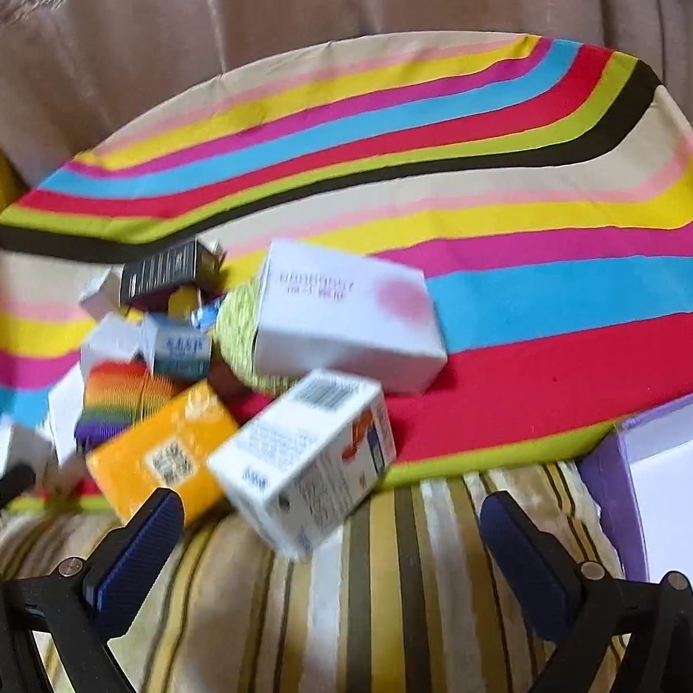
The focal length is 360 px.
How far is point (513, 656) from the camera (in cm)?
7.5
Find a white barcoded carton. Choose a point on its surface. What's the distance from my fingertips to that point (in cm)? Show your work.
Where the fingertips would meet: at (334, 485), depth ≈ 12.9 cm
White barcoded carton: at (309, 455), depth ≈ 11.8 cm
Ahead = object depth - fingertip depth = 11.8 - 12.9 = -1.1 cm
Right of the fingertips ≈ -0.9 cm
Down from the fingertips ≈ -1.4 cm
Straight-line distance = √(ahead² + right² + down²) = √((-1.1)² + (-0.9)² + (-1.4)²) = 2.0 cm
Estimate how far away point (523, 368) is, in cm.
17.2
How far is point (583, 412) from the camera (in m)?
0.147
